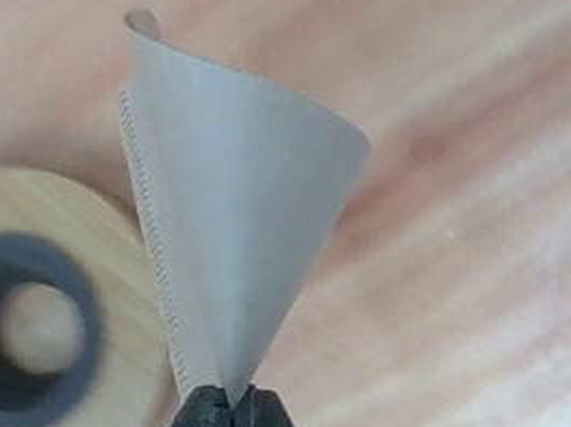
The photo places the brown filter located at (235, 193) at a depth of 13.0 cm.
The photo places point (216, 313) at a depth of 12.8 cm.
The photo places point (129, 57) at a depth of 29.5 cm.
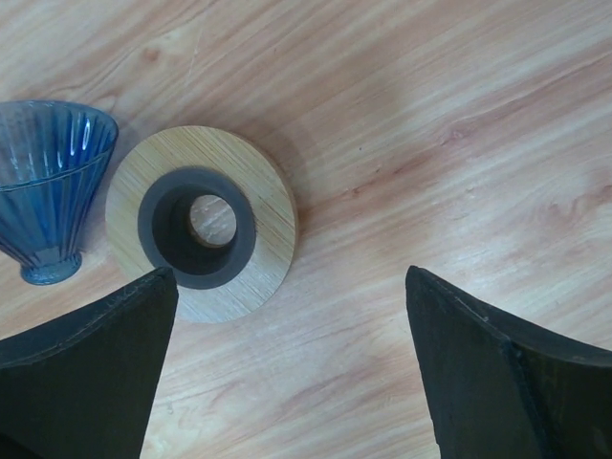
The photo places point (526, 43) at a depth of 18.2 cm.
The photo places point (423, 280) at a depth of 12.8 cm.
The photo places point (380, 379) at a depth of 22.6 cm.
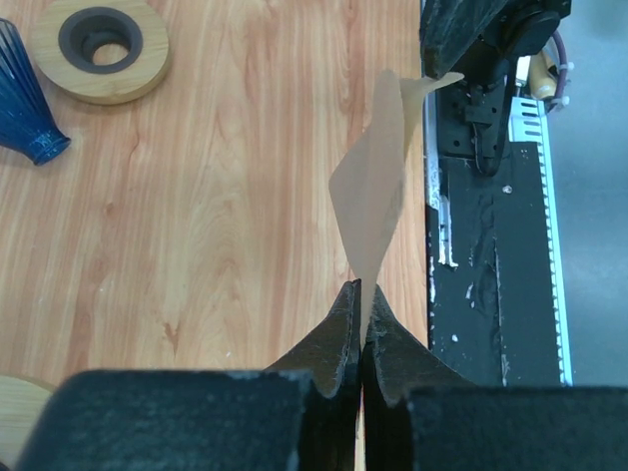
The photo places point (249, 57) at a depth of 40.3 cm.
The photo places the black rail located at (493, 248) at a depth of 37.5 cm.
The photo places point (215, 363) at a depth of 33.5 cm.
